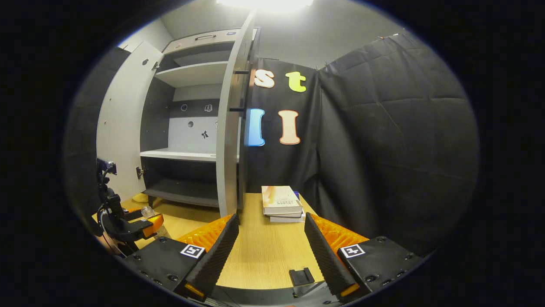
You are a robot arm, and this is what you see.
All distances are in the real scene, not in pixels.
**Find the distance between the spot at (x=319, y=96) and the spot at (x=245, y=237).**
51.7 inches.

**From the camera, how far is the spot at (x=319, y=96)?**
44.3 inches.

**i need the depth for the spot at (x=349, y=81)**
30.7 inches.

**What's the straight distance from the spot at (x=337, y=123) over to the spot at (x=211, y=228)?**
41.6 inches.

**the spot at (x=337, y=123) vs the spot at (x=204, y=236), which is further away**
The spot at (x=337, y=123).

